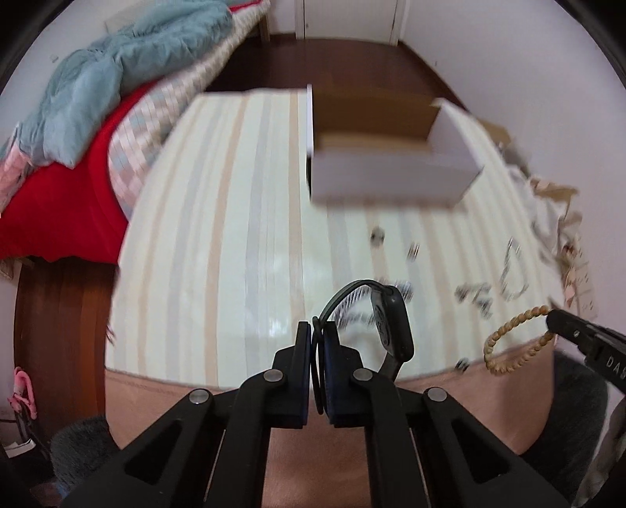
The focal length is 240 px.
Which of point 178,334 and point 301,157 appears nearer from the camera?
point 178,334

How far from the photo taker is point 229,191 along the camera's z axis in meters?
0.258

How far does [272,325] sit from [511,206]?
369 mm

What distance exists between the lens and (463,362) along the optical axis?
19.6cm

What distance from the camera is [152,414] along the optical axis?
0.170 metres

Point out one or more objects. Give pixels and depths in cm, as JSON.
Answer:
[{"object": "black smartwatch", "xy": [391, 324], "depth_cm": 11.3}, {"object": "open white box", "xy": [391, 156], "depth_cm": 19.0}, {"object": "striped table", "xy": [235, 235], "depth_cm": 23.9}]

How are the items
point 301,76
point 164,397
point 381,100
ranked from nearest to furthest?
point 164,397, point 381,100, point 301,76

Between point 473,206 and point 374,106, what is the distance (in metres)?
0.183

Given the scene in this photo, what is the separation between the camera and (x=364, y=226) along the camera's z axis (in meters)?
0.245

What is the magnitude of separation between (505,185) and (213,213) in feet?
1.402

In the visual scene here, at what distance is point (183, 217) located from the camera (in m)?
0.247

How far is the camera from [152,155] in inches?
12.15

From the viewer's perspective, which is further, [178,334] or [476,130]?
[476,130]

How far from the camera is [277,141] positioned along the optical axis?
288 millimetres

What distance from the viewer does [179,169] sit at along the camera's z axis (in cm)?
27.3

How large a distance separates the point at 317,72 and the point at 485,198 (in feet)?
4.578

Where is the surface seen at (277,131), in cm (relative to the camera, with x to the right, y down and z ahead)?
(-5.3, -18.6, 29.5)

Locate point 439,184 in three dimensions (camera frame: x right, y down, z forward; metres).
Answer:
(0.134, -0.087, 0.223)
